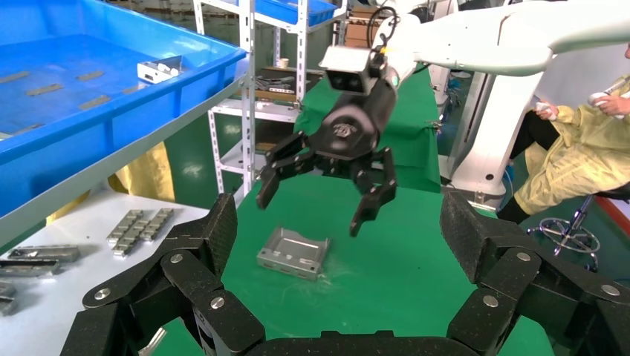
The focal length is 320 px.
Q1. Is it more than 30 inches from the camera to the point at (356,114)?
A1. no

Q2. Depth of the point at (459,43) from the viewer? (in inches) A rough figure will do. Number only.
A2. 18

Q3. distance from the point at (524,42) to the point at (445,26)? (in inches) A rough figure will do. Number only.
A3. 4

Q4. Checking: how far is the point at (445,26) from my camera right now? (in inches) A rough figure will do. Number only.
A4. 18

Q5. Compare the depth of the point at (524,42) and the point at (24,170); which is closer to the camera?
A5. point at (24,170)

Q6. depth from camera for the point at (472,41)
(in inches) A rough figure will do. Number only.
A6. 17

